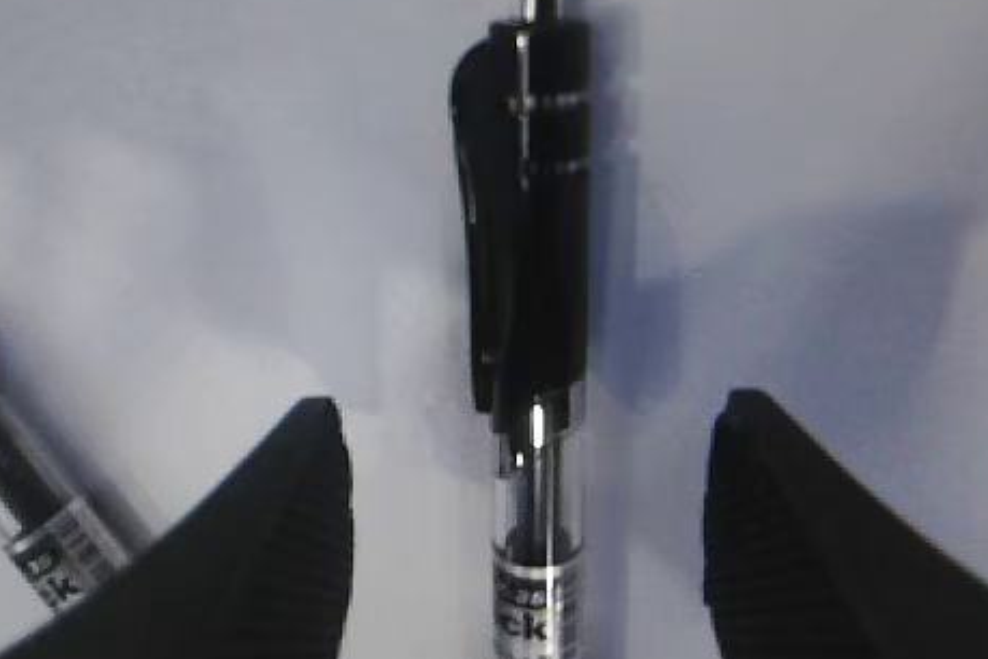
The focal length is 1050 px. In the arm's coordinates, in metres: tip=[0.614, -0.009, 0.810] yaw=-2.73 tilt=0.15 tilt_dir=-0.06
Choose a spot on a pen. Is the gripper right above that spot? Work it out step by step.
Pen: pixel (534, 371)
Spot straight below the gripper: (528, 404)
Offset right in the image ~ 0.001 m
Offset up in the image ~ 0.004 m
Image right, in the arm's axes = (cos(yaw), sin(yaw)) = (cos(-2.73), sin(-2.73)) = (-0.916, -0.400)
Image up, in the arm's axes = (-sin(yaw), cos(yaw)) = (0.400, -0.916)
Move = offset right * image right + offset up * image up = 0.001 * (-0.916, -0.400) + 0.004 * (0.400, -0.916) = (0.001, -0.004) m
Goal = tip + move = (0.614, -0.009) + (0.001, -0.004) = (0.615, -0.013) m
Distance to move = sqrt(0.001**2 + (-0.004)**2) = 0.004 m
Lined up (within 0.02 m)? 0.004 < 0.02, so yes
